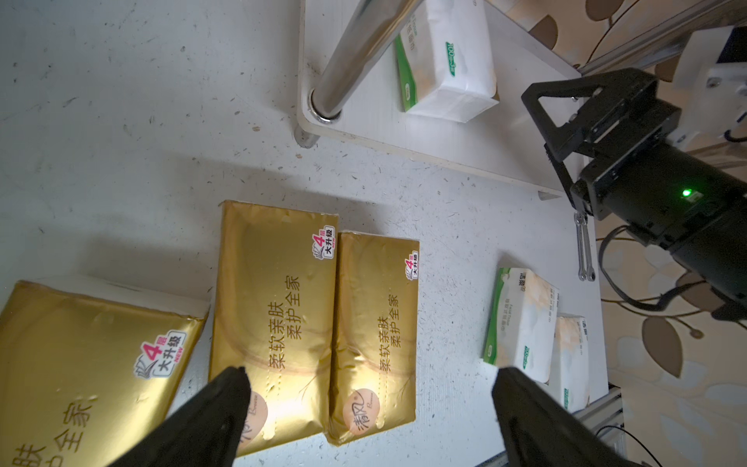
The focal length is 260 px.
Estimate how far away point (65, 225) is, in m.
0.183
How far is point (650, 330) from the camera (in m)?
0.567
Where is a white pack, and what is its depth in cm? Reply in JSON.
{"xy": [442, 44], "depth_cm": 21.7}
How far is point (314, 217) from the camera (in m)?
0.201
